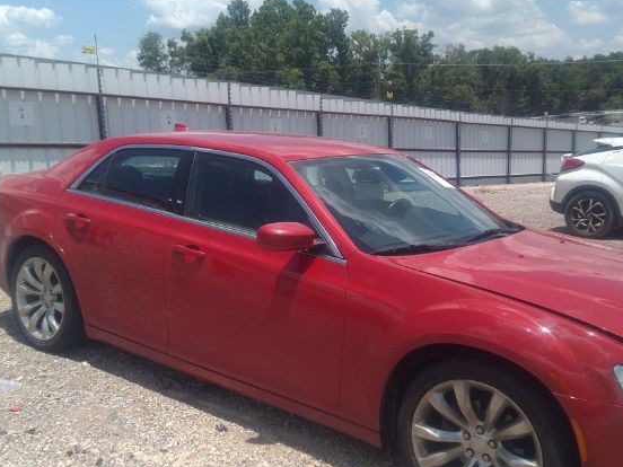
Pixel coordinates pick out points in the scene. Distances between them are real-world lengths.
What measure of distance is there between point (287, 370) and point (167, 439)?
83 cm

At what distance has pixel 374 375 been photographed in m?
3.01

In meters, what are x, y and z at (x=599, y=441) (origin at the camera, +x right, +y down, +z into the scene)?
(1.08, 0.78, 2.44)

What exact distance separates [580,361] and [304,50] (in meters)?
79.5

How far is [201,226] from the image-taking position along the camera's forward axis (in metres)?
3.80

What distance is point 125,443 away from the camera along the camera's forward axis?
3.58m

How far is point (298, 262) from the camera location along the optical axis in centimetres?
332

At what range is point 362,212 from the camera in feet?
11.6

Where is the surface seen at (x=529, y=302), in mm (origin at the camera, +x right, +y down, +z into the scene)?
(898, 285, 2695)

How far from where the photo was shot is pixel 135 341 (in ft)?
13.6

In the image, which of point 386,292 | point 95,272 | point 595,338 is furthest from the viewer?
point 95,272

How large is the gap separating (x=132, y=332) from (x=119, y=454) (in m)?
0.86

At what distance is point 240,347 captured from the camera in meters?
3.54

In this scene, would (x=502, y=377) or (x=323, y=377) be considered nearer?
(x=502, y=377)

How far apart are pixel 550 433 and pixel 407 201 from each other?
1.62m

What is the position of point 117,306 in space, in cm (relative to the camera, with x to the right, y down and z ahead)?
(-120, 45, 419)

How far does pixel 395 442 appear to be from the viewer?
3.18 metres

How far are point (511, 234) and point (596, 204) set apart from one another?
7.01 m

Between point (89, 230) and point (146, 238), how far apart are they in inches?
21.8

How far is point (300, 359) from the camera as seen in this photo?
3288 millimetres

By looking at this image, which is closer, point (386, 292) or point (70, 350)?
point (386, 292)

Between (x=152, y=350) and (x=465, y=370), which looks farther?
(x=152, y=350)

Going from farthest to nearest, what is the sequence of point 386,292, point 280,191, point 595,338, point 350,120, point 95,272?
point 350,120, point 95,272, point 280,191, point 386,292, point 595,338
